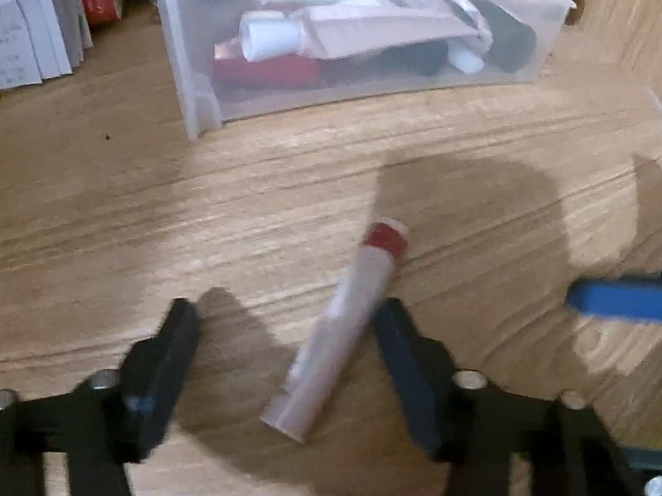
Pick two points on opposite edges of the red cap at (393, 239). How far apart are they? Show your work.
Real size ≈ 1.6 cm
Edges: (370, 227), (407, 246)
Apparent size = √((407 - 370)² + (246 - 227)²) = 42 px
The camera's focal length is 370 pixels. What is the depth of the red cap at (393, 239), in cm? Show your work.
Distance = focal length · real size / apparent size = 370 · 1.6 / 42 = 14.1 cm
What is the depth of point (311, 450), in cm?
10.0
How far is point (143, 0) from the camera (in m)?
0.298
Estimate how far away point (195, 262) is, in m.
0.141
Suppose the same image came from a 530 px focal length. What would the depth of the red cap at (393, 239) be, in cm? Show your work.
Distance = focal length · real size / apparent size = 530 · 1.6 / 42 = 20.2 cm
